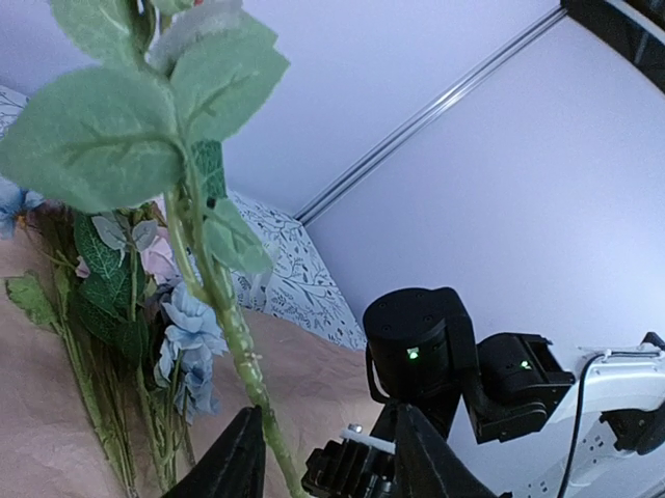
If you kept only the pixel columns with index below width / 2, would the dark green leaf at (102, 259) still be visible?
yes
Swinging the camera left or right would put the dark green leaf at (102, 259) closer to the centre of view. Which is it?
left
